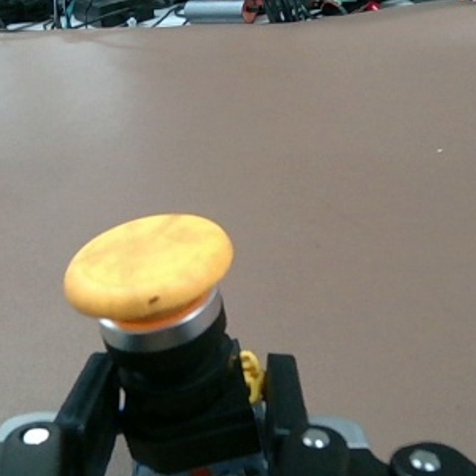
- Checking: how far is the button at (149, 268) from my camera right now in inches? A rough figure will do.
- ~5 inches
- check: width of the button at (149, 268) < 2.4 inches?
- yes
